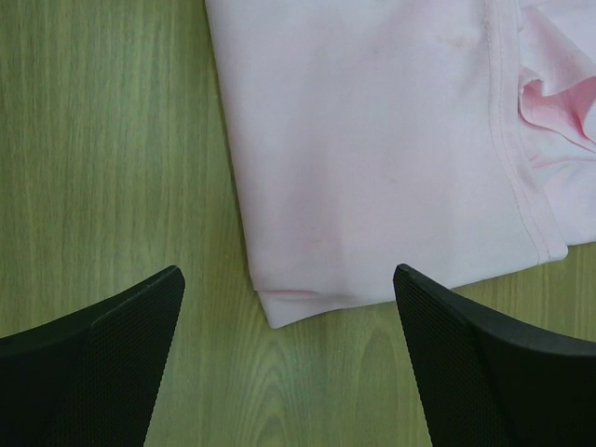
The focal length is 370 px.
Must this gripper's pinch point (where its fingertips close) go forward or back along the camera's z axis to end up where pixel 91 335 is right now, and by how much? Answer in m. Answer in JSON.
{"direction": "back", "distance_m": 0.063}

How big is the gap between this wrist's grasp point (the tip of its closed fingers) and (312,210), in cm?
6.9

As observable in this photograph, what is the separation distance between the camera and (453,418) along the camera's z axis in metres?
0.093

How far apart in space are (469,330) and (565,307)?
0.239 metres

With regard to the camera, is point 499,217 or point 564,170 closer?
point 499,217

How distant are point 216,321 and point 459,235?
155 millimetres

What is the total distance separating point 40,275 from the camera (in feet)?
0.667

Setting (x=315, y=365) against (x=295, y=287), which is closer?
(x=295, y=287)

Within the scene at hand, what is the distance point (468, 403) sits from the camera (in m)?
0.084

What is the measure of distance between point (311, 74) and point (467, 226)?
5.10 inches

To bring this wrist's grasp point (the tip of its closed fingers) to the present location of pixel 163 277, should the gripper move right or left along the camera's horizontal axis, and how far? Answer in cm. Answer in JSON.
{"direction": "left", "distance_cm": 4.4}

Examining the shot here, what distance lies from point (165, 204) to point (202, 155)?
3.7cm

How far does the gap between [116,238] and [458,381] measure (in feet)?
0.627

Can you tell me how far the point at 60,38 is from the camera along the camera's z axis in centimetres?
20.5

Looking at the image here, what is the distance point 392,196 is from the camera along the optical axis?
0.218 metres

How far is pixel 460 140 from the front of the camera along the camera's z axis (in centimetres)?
22.6

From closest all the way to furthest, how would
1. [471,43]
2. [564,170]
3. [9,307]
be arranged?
[9,307]
[471,43]
[564,170]

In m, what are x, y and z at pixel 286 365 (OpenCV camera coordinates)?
(-0.009, 0.087, 0.227)

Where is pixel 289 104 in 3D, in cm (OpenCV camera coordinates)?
(-0.7, -7.0, 21.2)

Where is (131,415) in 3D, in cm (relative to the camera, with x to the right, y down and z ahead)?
(-4.9, 5.5, 10.5)

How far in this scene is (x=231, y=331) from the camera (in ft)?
0.726

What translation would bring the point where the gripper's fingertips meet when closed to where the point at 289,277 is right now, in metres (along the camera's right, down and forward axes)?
(0.000, 0.009, 0.058)

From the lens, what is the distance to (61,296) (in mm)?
205

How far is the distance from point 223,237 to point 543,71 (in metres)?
0.228

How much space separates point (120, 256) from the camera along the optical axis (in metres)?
0.211

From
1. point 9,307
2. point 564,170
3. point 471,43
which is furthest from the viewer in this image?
point 564,170
